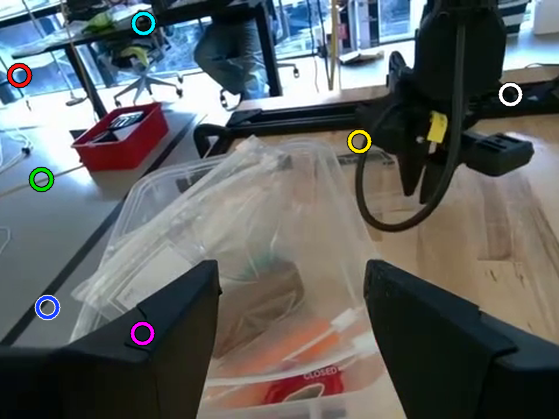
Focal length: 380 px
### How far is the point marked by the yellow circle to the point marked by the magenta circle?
Close to 2.0 feet.

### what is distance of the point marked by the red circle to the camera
Depth: 12.9 feet.

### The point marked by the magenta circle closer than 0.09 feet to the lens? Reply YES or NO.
NO

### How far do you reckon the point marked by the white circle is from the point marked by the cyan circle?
The distance is about 6.5 feet.

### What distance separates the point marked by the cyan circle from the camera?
The depth is 6.7 feet.

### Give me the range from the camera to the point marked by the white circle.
2.0 feet, roughly.

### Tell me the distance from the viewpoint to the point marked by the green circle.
8.7 feet or so.

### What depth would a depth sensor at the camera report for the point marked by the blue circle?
5.0 feet or so.

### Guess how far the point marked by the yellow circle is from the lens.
It's roughly 2.1 feet from the lens.

